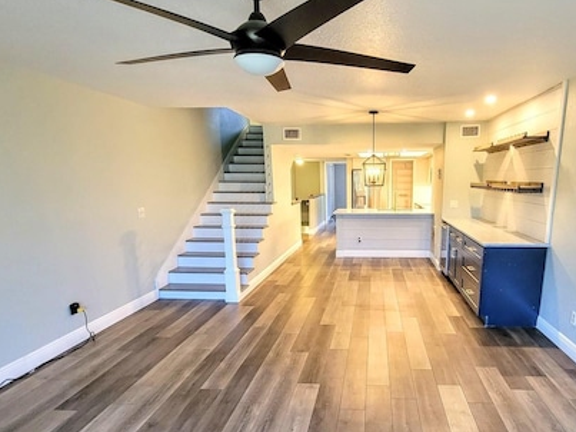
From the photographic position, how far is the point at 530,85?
3.39 metres

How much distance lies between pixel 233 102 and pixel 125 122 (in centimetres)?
117

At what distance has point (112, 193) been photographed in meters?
4.39

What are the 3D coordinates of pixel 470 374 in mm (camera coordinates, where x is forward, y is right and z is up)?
(2626, 1442, -1241)

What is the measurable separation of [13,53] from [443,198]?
17.2 feet

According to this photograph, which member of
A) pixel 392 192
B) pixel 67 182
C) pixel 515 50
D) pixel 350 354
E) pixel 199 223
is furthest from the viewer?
pixel 392 192

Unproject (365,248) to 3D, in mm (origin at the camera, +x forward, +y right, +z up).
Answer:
(7265, 1569, -657)

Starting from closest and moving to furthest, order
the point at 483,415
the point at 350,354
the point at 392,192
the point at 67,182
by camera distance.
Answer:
the point at 483,415
the point at 350,354
the point at 67,182
the point at 392,192

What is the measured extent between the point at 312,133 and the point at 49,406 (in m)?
5.02

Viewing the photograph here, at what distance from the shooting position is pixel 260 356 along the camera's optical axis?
10.7 feet

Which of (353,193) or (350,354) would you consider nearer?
(350,354)

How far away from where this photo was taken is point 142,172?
193 inches

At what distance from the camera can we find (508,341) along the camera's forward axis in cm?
315

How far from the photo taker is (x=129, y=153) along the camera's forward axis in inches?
184

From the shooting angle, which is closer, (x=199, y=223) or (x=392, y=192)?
(x=199, y=223)

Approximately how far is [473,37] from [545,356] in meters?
2.57

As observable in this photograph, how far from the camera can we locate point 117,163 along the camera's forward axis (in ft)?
14.7

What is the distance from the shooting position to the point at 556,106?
330 cm

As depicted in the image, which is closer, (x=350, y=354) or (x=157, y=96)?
(x=350, y=354)

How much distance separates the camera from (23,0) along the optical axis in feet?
7.42

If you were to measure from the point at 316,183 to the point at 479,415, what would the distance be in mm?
9744

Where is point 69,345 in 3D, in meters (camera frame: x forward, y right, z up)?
(3.68, -1.93, -1.21)

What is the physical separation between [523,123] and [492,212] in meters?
1.49
